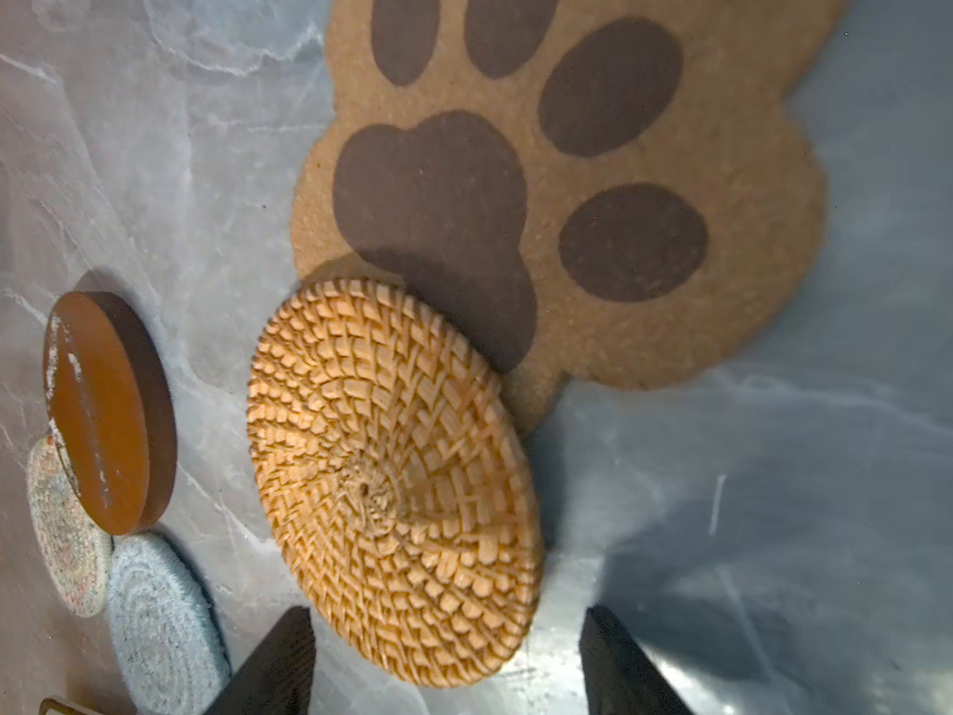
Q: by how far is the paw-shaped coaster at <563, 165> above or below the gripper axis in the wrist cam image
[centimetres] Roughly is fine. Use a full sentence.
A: In end-effector coordinates, the vertical delta from the gripper's pointing axis to the paw-shaped coaster at <563, 165> is 8 cm up.
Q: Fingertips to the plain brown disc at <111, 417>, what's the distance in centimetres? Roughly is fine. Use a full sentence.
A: The distance from the fingertips to the plain brown disc at <111, 417> is 19 cm.
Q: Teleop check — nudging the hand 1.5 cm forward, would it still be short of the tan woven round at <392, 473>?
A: yes
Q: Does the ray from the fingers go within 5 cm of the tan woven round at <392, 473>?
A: yes
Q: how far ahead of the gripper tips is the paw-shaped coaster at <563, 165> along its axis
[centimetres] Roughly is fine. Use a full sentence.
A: The forward offset of the paw-shaped coaster at <563, 165> from the gripper's fingertips along the gripper's axis is 3 cm.
